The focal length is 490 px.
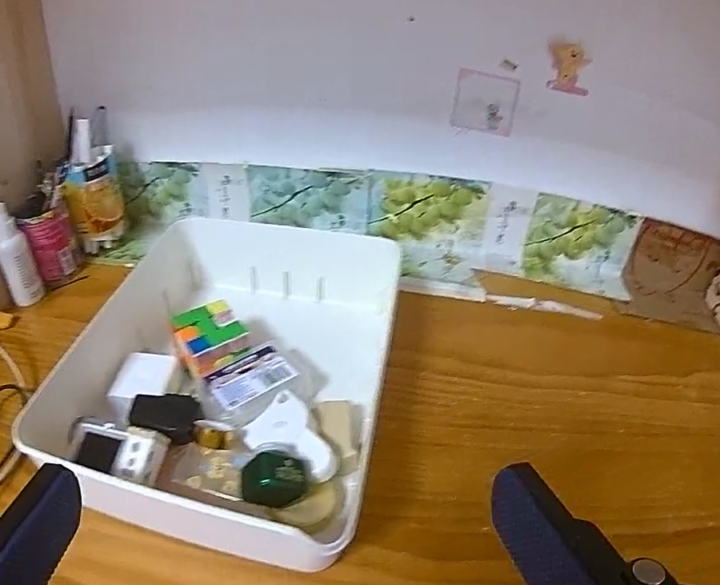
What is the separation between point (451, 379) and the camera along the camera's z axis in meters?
0.462

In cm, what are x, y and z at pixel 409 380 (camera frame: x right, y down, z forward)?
(4.7, 8.2, 45.7)

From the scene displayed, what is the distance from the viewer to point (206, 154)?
0.592 metres

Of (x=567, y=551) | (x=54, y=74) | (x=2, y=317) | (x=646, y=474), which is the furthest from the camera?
(x=54, y=74)

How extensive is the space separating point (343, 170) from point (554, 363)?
0.331 m

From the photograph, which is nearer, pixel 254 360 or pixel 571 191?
pixel 254 360

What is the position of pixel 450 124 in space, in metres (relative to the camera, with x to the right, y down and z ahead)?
(0.110, -0.195, 0.544)

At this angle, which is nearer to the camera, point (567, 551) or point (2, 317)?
point (567, 551)

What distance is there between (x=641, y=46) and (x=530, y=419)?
17.11 inches

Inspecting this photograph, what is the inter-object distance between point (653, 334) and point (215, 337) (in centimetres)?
51.7

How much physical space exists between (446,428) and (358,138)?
34.4cm

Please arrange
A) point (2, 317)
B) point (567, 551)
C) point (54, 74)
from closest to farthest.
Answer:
1. point (567, 551)
2. point (2, 317)
3. point (54, 74)

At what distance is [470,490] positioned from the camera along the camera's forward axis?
36.5cm

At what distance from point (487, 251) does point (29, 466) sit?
581 mm

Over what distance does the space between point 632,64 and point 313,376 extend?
50.3 cm

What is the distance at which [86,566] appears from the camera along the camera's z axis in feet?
0.901

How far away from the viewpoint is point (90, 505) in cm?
29.5

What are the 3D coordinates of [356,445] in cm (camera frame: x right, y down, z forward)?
(-0.1, 11.8, 36.8)

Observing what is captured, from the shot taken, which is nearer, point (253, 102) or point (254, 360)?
point (254, 360)

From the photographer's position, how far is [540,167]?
559 mm

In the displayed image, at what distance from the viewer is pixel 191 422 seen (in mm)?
348

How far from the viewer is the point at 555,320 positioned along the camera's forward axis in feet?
1.796

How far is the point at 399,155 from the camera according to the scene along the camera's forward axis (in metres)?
0.573
